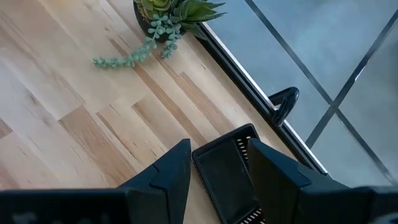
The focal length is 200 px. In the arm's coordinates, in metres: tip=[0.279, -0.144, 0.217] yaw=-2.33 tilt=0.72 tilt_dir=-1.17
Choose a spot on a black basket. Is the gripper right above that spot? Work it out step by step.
Black basket: pixel (227, 174)
Going straight down, the gripper lands at: (160, 164)
Gap right in the image ≈ 0.118 m
Gap up in the image ≈ -0.016 m
Image right, in the arm's axes = (cos(yaw), sin(yaw)) = (cos(-2.33), sin(-2.33)) = (-0.688, -0.725)
Image up, in the arm's axes = (-sin(yaw), cos(yaw)) = (0.725, -0.688)
Move = gap right × image right + gap up × image up = 0.118 × (-0.688, -0.725) + (-0.016) × (0.725, -0.688) = (-0.093, -0.075) m
New position = tip + move = (0.279, -0.144) + (-0.093, -0.075) = (0.186, -0.219) m
Length of the move = √((-0.093)² + (-0.075)²) = 0.119 m
Lined up (within 0.02 m)? 0.119 ≥ 0.02, so no
